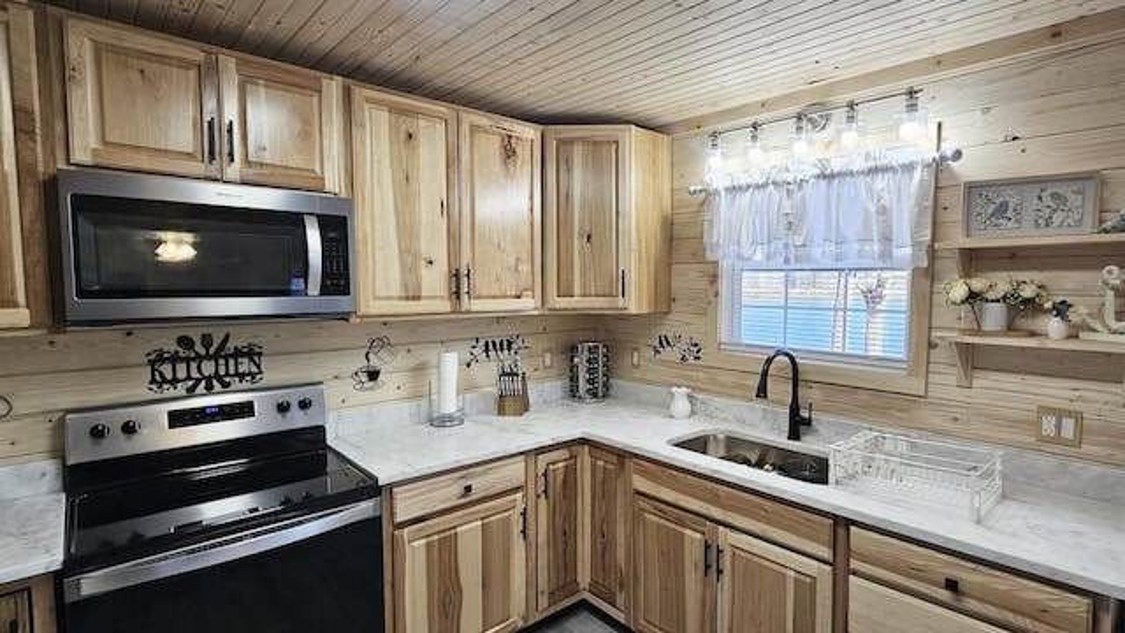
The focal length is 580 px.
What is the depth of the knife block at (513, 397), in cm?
286.9
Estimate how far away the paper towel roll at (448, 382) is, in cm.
263.8
